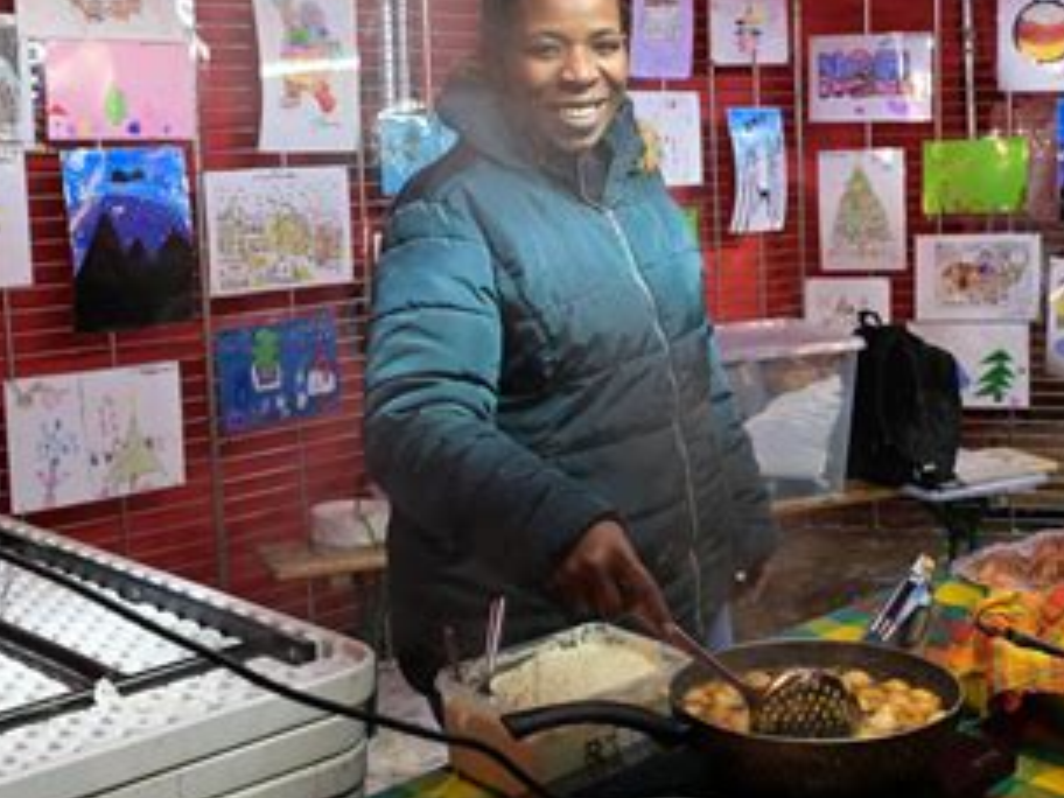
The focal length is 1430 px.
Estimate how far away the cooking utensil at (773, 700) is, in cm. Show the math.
Edges: (672, 641), (857, 698)
Real size parallel to the image plane: about 12.8 cm
Size in pixels = sqrt((857 - 672)^2 + (698 - 641)^2) = 194 px
Depth = focal length * real size / size in pixels = 1430 * 12.8 / 194 = 94.4 cm
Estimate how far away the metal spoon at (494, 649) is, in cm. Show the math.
Edges: (500, 595), (486, 691)
Real size parallel to the image plane: about 7.1 cm
Size in pixels = sqrt((500 - 486)^2 + (691 - 595)^2) = 97 px
Depth = focal length * real size / size in pixels = 1430 * 7.1 / 97 = 104.7 cm
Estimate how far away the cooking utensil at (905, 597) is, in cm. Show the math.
Edges: (934, 559), (878, 644)
Real size parallel to the image plane: about 8.9 cm
Size in pixels = sqrt((934 - 878)^2 + (644 - 559)^2) = 102 px
Depth = focal length * real size / size in pixels = 1430 * 8.9 / 102 = 124.8 cm
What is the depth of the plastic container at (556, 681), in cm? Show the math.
Edges: (448, 730), (684, 654)
Real size parallel to the image plane: about 17.6 cm
Size in pixels = sqrt((684 - 448)^2 + (730 - 654)^2) = 248 px
Depth = focal length * real size / size in pixels = 1430 * 17.6 / 248 = 101.5 cm
